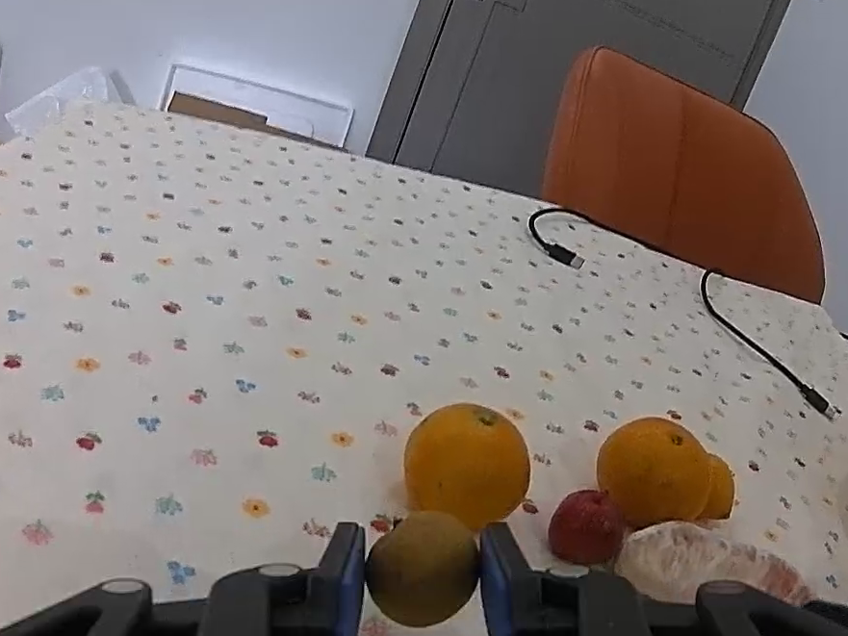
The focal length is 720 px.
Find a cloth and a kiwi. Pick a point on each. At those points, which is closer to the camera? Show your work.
Cloth: at (127, 344), depth: about 24.2 cm
Kiwi: at (423, 568), depth: about 14.0 cm
Comparison: 14.0 < 24.2
Closer to the camera: kiwi
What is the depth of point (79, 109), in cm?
44.7
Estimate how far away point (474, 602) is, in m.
0.195
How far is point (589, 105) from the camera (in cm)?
64.1
